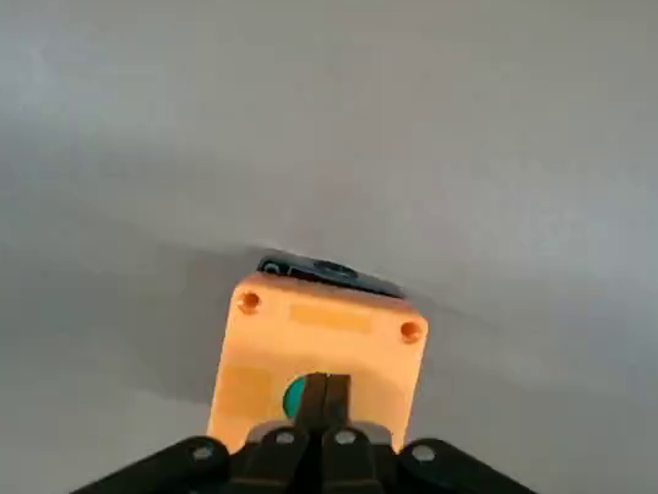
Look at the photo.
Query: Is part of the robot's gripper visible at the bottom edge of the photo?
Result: Yes, it is visible.
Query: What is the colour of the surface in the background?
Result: The background surface is grey.
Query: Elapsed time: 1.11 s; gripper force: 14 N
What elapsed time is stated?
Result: The stated elapsed time is 1.11 s.
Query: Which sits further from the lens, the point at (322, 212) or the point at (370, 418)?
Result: The point at (322, 212).
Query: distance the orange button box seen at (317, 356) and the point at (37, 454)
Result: 7.0 inches.
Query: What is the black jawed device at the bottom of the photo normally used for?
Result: Gripping and holding objects.
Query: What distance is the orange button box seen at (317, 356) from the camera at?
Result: 6.7 inches.
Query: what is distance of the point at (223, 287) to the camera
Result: 9.5 inches.
